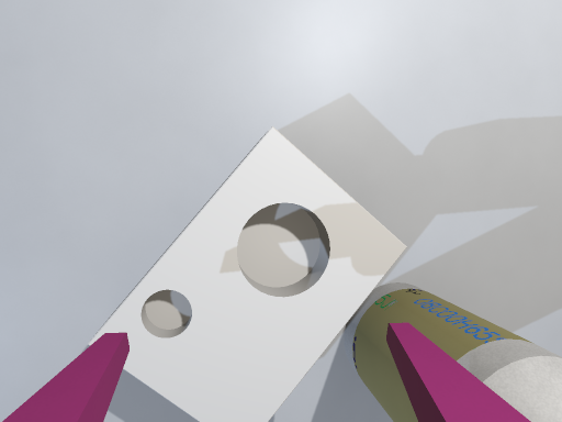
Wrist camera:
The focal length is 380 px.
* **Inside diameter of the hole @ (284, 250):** 0.044 m
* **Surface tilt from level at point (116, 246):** 0°
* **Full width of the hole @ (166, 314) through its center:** 0.022 m
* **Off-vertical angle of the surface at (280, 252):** 90°
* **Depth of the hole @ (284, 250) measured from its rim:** 0.018 m
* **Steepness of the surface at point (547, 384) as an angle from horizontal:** 56°
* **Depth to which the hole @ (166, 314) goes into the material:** 0.011 m
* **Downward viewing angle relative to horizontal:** 80°
